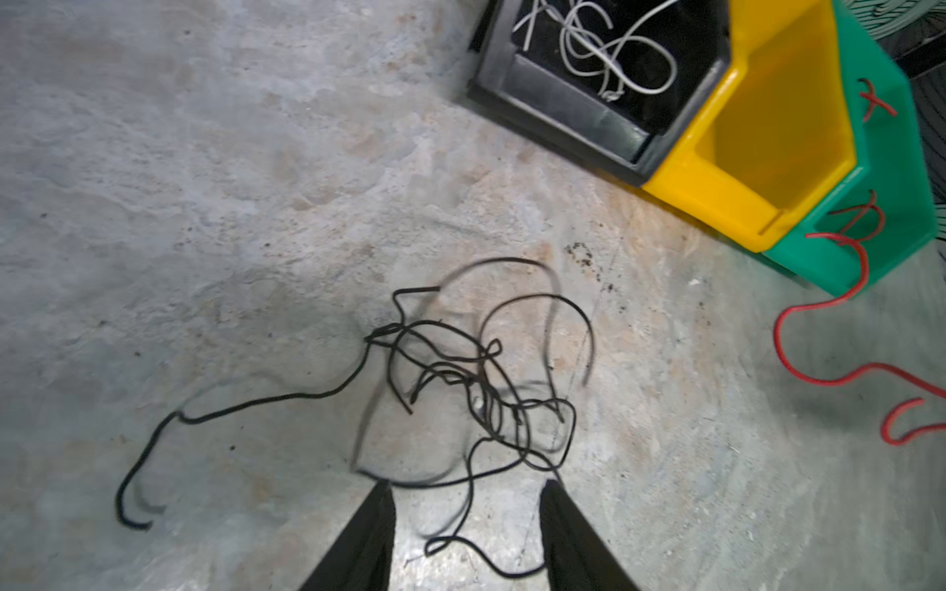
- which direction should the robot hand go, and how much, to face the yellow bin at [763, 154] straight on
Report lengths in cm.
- Right 22.9cm, up 7.0cm.
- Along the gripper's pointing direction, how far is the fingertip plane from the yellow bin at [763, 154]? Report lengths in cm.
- Approx. 20.7cm.
